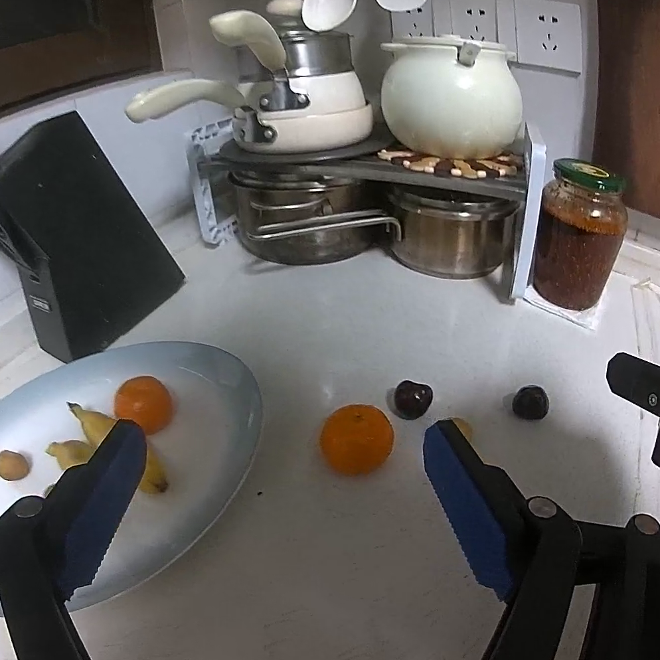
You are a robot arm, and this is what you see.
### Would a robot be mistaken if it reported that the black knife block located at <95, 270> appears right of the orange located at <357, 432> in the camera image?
yes

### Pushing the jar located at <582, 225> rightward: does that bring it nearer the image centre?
no

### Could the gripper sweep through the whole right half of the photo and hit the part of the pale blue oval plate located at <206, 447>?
no

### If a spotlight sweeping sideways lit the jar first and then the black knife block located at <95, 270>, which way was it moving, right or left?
left

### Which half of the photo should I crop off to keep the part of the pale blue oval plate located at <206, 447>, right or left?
right

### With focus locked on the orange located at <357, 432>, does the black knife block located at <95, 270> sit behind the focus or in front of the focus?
behind the focus

